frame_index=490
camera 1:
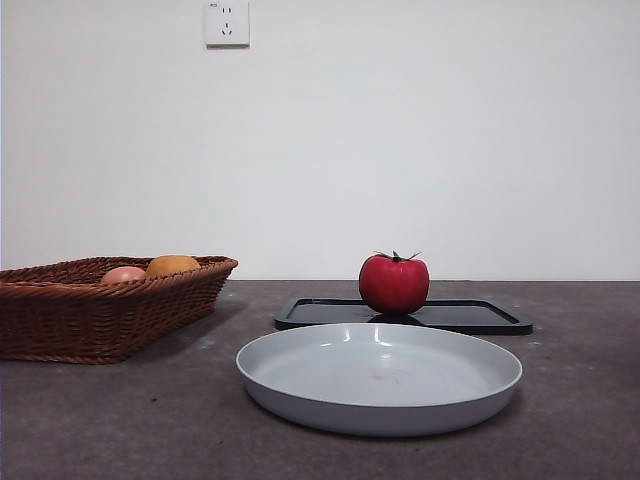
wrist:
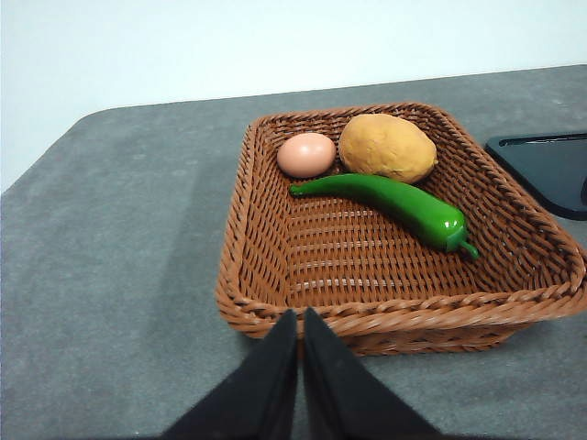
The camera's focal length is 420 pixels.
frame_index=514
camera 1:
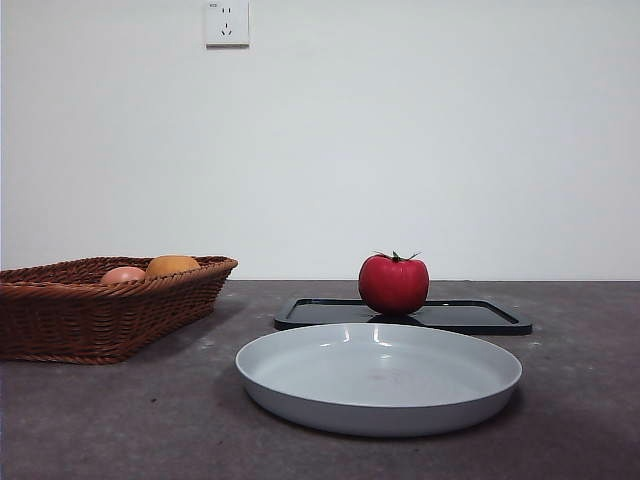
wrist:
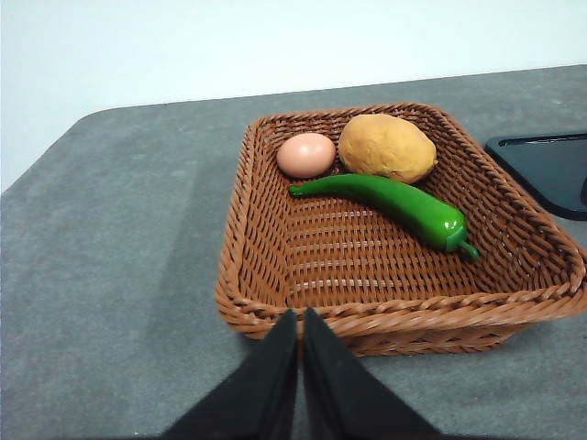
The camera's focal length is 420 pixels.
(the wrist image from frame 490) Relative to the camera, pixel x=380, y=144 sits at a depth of 364 mm.
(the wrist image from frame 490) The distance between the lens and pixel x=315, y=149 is 397 mm.
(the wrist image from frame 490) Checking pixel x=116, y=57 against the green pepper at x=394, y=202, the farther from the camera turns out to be pixel x=116, y=57.
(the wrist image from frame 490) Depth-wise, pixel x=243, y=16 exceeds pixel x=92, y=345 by 364 mm.
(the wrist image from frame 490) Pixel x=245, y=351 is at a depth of 258 mm.
